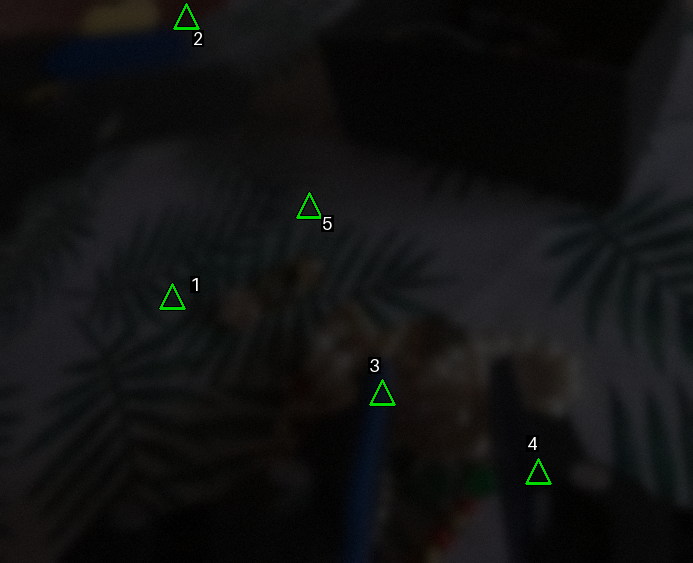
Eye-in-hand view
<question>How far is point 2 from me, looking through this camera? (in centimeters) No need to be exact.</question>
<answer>91</answer>
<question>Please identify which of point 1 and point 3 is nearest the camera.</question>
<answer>point 3</answer>
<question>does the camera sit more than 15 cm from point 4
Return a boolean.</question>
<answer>false</answer>
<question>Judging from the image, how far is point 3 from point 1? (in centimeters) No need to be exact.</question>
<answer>13</answer>
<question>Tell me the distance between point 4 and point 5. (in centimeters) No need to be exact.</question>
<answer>16</answer>
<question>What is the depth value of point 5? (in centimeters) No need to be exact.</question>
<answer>22</answer>
